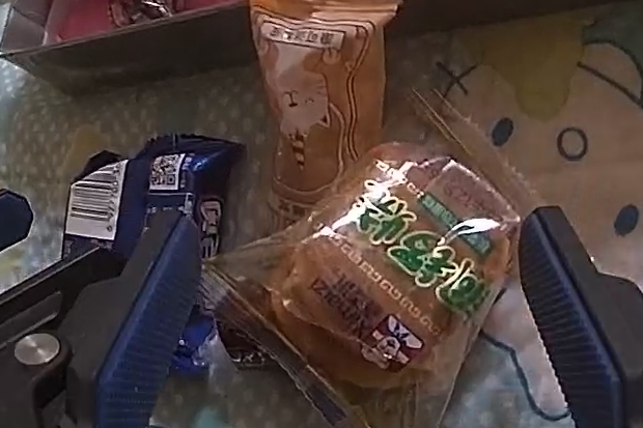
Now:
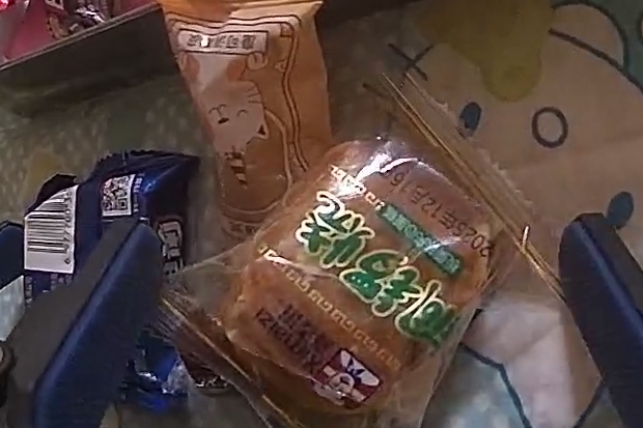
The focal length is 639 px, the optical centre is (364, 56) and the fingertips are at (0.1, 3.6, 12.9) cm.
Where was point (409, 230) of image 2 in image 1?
[445, 216]
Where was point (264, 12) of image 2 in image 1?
[342, 16]
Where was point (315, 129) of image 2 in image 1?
[368, 125]
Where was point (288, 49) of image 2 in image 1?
[360, 50]
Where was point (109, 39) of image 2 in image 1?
[174, 31]
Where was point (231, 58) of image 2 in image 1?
[309, 51]
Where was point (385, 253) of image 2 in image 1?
[425, 234]
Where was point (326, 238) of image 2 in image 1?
[374, 219]
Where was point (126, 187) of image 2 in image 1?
[175, 164]
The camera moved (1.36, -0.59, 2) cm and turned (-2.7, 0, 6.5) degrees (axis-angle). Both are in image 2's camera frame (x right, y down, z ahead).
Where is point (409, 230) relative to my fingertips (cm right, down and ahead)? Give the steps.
In image 1: (445, 216)
Lens distortion: small
Without the rotation = (445, 216) rotated by (2.7, 0, -6.5) degrees = (460, 174)
Shift in y = 174 - 230 = -56 px
Pixels from centre = 174 - 56 = 118 px
Depth = (focal length * move down - pixels from centre * move ahead) / shift = (639 * (-0.59) - 118 * 2) / (-56) = (-377.01 - 236) / (-56) = -613.01 / (-56) = 10.9 cm
Right of the camera = (x - centre x) * depth / focal length = (409 - 364) * 10.9 / 639 = 0.8 cm
Down from the camera = (y - centre y) * depth / focal length = (230 - 56) * 10.9 / 639 = 3.0 cm
From the fingertips = (right, down, depth) - fingertips = (0.8, 3.0, 10.9) - (0.1, 3.6, 12.9) = (0.7, -0.6, -2.0) cm
If I closed now, would that point be between the fingertips? maybe
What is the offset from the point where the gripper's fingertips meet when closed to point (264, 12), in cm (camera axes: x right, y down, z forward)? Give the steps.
In image 1: (342, 16)
Lens distortion: small
Without the rotation = (342, 16) rotated by (2.7, 0, -6.5) degrees = (336, -12)
Shift in x = 336 - 264 = 72 px
Pixels from centre = 336 - 364 = -28 px
Depth = (focal length * move right - pixels from centre * move ahead) / shift = (639 * 1.36 - (-28) * 2) / 72 = (869.04 - (-56)) / 72 = 925.04 / 72 = 12.8 cm
Right of the camera = (x - centre x) * depth / focal length = (264 - 364) * 12.8 / 639 = -2.0 cm
Down from the camera = (y - centre y) * depth / focal length = (12 - 56) * 12.8 / 639 = -0.9 cm
From the fingertips = (right, down, depth) - fingertips = (-2.0, -0.9, 12.8) - (0.1, 3.6, 12.9) = (-2.1, -4.5, -0.1) cm
If I closed now, would that point be between the fingertips? no
